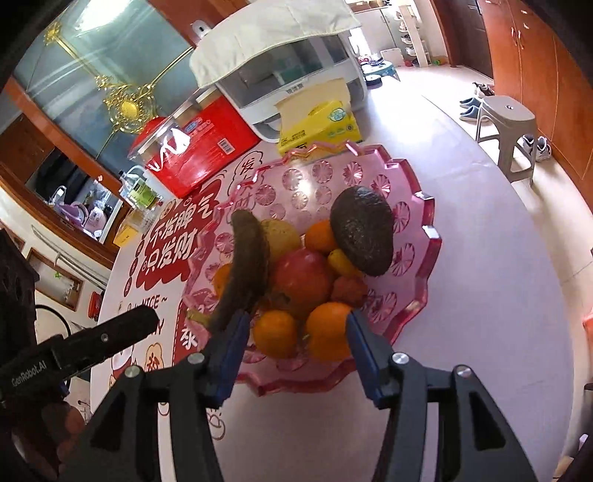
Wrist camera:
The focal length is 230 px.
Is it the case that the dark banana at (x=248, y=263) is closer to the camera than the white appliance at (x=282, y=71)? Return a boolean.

True

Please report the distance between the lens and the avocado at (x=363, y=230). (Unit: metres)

0.173 metres.

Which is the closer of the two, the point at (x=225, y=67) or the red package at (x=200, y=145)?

The point at (x=225, y=67).

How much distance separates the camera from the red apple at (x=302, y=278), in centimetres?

18.9 centimetres.

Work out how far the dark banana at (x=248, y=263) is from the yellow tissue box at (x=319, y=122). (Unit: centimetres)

25.7 centimetres.

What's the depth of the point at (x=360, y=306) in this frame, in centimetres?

17.7 centimetres.

